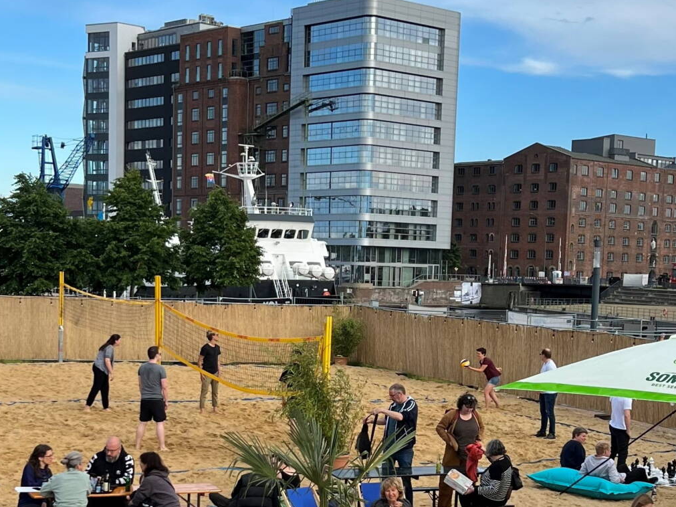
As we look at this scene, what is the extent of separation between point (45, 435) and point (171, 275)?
2295 cm

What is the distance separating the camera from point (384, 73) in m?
69.7

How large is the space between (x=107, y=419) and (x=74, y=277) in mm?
19908

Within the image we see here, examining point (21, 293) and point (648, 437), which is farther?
point (21, 293)

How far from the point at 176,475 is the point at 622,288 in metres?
59.3

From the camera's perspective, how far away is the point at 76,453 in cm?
792

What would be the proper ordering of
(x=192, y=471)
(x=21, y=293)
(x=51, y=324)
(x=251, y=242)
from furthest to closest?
(x=251, y=242), (x=21, y=293), (x=51, y=324), (x=192, y=471)

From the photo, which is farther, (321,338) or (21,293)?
(21,293)

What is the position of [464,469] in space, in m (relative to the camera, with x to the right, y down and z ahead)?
(1.45, 2.48, 9.69)

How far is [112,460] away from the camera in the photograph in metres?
8.49

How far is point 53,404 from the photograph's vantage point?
15.8 meters

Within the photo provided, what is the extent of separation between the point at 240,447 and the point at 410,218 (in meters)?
66.7

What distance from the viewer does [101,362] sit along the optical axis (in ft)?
49.2

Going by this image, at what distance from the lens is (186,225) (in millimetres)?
75516

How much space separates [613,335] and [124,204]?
2277 cm

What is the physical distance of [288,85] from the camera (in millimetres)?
78008

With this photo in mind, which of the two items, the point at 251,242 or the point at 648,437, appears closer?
the point at 648,437

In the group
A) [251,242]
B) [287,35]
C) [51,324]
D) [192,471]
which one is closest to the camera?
[192,471]

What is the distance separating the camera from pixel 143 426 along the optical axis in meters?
12.4

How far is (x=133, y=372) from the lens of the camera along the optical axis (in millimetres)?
20638

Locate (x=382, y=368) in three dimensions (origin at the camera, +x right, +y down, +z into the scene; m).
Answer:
(1.26, 3.28, 24.12)

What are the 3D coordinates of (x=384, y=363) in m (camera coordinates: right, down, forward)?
(1.32, 3.14, 24.10)

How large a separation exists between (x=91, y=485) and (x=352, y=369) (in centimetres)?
1549
